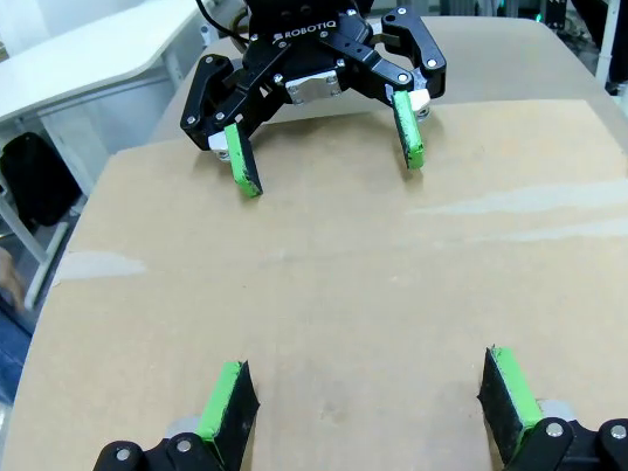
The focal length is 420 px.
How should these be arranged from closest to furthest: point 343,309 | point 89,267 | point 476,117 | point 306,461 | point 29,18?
point 306,461 → point 343,309 → point 89,267 → point 476,117 → point 29,18

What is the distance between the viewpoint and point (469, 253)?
0.599ft

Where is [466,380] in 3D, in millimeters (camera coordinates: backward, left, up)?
(-143, -55, -53)

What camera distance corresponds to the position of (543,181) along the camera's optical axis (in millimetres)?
204

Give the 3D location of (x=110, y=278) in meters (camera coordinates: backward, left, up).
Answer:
(-0.207, 0.108, -0.023)

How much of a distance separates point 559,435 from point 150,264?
7.66 inches

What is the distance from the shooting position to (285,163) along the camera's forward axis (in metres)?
0.249

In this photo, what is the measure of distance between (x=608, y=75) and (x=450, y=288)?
192.8 cm

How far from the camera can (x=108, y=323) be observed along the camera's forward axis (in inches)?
7.36

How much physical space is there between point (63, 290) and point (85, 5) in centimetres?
194.0

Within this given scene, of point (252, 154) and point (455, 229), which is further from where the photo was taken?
point (252, 154)

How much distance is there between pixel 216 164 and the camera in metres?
0.261

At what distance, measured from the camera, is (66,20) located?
58.60 inches

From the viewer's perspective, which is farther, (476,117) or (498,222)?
(476,117)

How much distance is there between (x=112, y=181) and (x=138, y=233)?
67 mm

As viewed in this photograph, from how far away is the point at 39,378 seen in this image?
0.550ft

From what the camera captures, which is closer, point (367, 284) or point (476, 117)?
point (367, 284)

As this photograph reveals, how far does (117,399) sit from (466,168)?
20.6cm

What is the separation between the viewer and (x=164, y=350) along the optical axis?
0.173m

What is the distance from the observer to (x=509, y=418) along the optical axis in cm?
10.0

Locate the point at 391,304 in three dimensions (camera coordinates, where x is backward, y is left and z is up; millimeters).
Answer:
(-172, -32, -28)

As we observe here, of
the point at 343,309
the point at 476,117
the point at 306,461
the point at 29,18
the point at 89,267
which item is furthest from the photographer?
the point at 29,18

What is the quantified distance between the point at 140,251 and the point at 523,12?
1958mm
